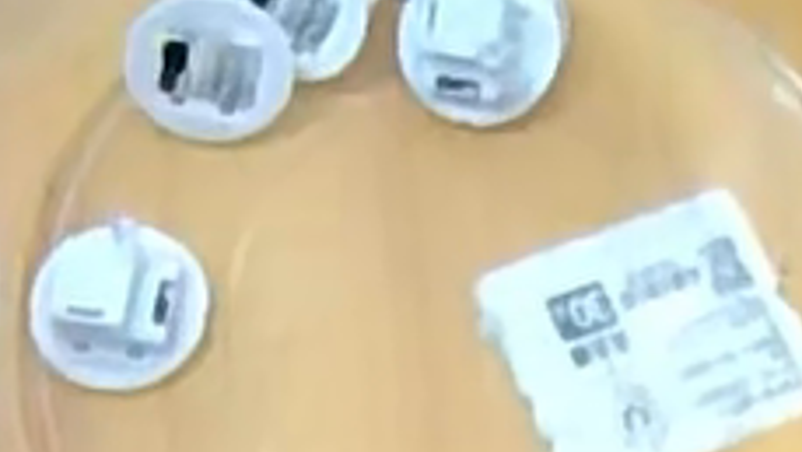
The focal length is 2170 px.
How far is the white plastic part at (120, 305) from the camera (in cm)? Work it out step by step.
Endpoints: (27, 305), (211, 305)
Real size ≈ 3.5 cm
Apparent size = 211 − 27 = 184 px
Distance from the camera = focal length × real size ÷ apparent size = 2170 × 3.5 ÷ 184 = 41.3 cm
